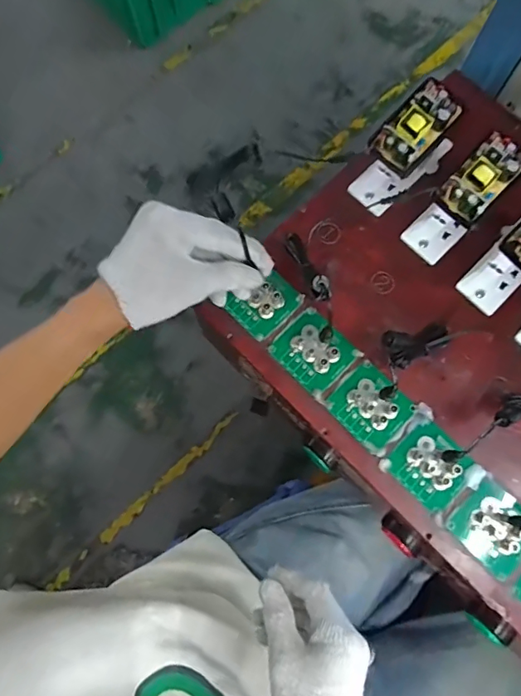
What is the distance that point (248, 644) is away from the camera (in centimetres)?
48.7

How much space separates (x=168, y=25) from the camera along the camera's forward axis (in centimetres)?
135.2

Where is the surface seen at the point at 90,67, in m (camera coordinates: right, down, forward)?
(-0.456, -0.748, 1.301)

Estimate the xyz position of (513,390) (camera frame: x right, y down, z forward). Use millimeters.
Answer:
(234, 40, 451)

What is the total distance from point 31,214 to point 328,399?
118.4 centimetres

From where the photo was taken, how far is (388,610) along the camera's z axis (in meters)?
0.656

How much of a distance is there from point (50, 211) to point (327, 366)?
1.147 m

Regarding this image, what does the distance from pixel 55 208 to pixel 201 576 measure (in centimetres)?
112.0

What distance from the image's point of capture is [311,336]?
0.463m

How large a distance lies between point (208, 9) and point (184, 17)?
0.079 m

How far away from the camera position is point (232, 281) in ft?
1.356

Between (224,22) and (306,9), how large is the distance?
0.819ft

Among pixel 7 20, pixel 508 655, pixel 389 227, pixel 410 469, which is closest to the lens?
pixel 410 469

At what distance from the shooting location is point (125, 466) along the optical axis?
1.152 meters

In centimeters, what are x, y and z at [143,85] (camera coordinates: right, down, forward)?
(-31.8, -70.9, 131.9)

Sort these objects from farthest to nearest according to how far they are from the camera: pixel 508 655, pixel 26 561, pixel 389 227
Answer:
1. pixel 26 561
2. pixel 508 655
3. pixel 389 227

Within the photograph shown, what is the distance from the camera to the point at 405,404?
1.478ft

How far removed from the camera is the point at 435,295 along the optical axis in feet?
1.576

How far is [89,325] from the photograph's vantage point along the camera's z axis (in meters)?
0.397

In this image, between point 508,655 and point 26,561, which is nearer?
point 508,655

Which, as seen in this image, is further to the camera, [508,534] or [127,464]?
[127,464]

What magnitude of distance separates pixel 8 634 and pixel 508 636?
409 mm

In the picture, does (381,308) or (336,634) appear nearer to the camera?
(336,634)
